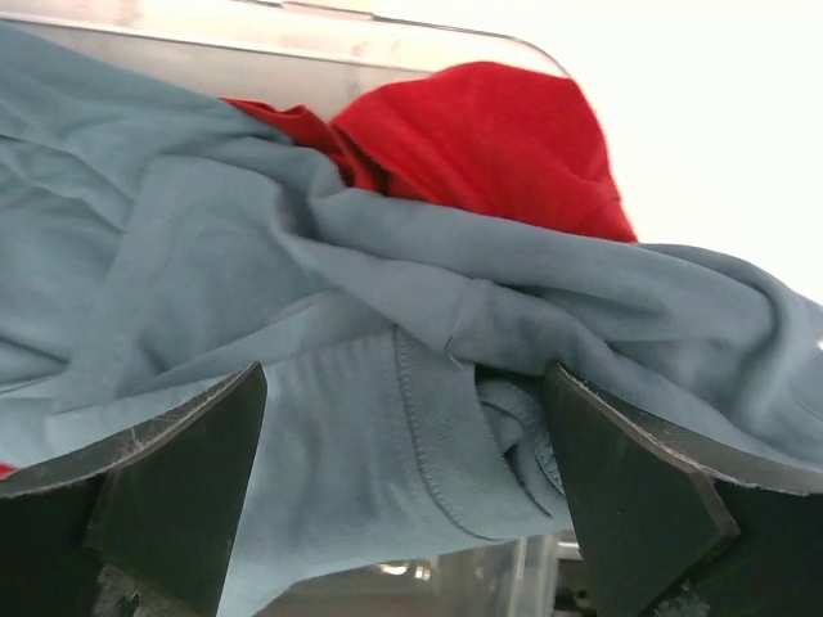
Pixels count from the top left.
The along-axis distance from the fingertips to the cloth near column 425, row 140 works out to seven centimetres.
